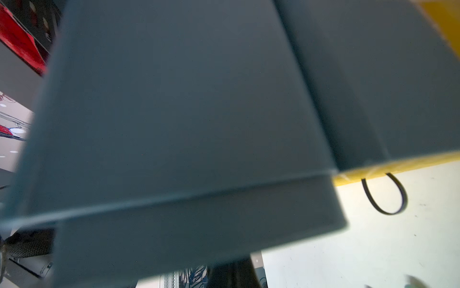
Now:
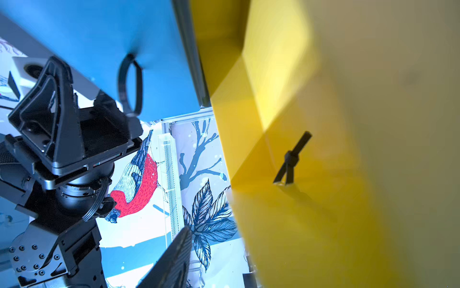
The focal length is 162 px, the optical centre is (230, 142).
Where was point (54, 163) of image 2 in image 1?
moved
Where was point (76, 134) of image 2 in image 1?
moved
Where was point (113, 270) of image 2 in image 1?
out of view
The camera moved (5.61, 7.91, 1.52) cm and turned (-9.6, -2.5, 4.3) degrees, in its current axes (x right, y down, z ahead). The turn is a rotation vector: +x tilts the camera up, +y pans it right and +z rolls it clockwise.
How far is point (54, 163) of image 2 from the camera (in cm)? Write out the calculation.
Match in image 1: it moved, so can't triangulate
Depth by eye: about 14.6 cm
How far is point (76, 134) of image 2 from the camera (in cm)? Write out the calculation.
Match in image 1: it moved, so can't triangulate
Depth by eye: about 14.9 cm
